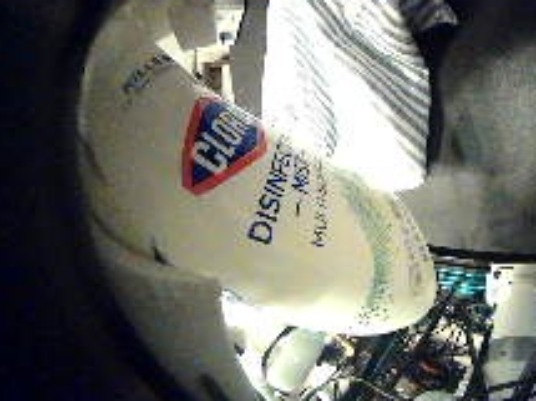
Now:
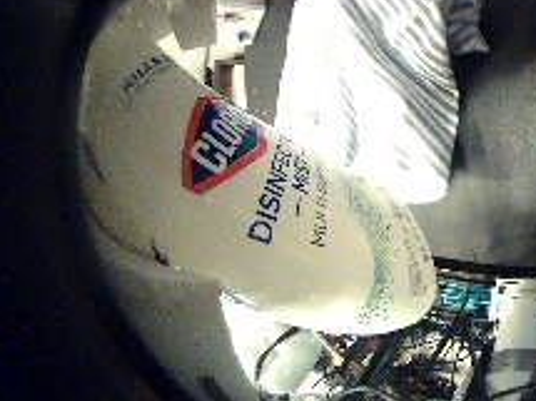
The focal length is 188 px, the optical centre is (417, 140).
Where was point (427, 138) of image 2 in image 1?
[397, 122]
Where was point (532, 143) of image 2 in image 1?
[514, 123]
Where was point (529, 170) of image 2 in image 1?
[512, 152]
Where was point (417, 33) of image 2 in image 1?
[372, 10]
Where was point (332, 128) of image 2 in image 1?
[311, 120]
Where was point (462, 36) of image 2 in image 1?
[426, 8]
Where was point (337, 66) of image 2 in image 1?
[307, 55]
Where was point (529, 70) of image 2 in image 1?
[506, 45]
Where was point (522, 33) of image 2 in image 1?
[495, 2]
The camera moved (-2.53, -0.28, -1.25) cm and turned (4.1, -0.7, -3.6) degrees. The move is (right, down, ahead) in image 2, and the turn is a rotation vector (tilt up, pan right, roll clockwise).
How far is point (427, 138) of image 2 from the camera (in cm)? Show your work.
In image 1: (397, 122)
Lens distortion: small
Corrected for the turn = (397, 122) rotated by (-4.1, 0.7, 3.6) degrees = (400, 134)
Parallax in x = 400 - 427 = -27 px
Pixels from centre = 400 - 417 = -17 px
Depth = (focal length * move right - pixels from centre * move ahead) / parallax = (188 * (-2.53) - (-17) * (-1.25)) / (-27) = (-475.64 - 21.25) / (-27) = -496.89 / (-27) = 18.4 cm
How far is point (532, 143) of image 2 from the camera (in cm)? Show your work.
In image 1: (514, 123)
Lens distortion: too large to triangulate
Depth by eye ~ 17.0 cm
